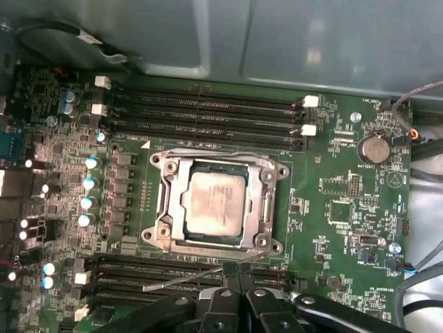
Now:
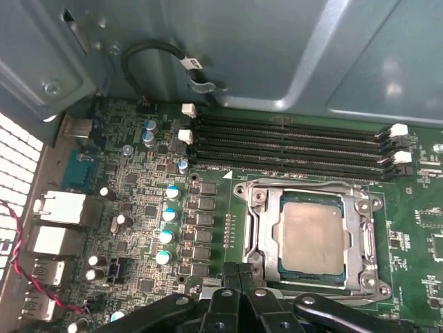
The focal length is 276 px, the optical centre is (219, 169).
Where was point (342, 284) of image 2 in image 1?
[239, 244]
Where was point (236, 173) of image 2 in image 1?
[153, 142]
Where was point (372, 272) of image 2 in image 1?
[267, 234]
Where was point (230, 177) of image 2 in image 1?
[147, 147]
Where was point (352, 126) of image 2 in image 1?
[272, 94]
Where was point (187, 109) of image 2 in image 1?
[100, 82]
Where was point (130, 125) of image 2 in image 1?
[53, 95]
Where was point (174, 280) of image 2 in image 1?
[98, 238]
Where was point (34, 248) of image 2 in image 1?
out of view
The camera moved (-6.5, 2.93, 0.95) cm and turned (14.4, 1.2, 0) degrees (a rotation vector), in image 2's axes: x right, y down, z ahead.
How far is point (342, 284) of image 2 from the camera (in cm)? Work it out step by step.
Same point in image 1: (239, 244)
Lens distortion: small
With the camera's turn undone = (239, 244) rotated by (-14.4, -1.2, 0) degrees = (235, 326)
Shift in x = 235 - 342 = -107 px
Pixels from centre = 235 - 219 = 16 px
Depth = (focal length × move right - pixels from centre × move ahead) / shift = (276 × (-6.5) - 16 × 0.95) / (-107) = (-1794 - 15.2) / (-107) = -1809.2 / (-107) = 16.9 cm
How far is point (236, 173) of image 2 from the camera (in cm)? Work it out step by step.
Same point in image 1: (153, 142)
Lens distortion: small
With the camera's turn undone = (153, 142) rotated by (-14.4, -1.2, 0) degrees = (146, 212)
Shift in x = 146 - 236 = -90 px
Pixels from centre = 146 - 219 = -73 px
Depth = (focal length × move right - pixels from centre × move ahead) / shift = (276 × (-6.5) - (-73) × 0.95) / (-90) = (-1794 - (-69.35)) / (-90) = -1724.65 / (-90) = 19.2 cm
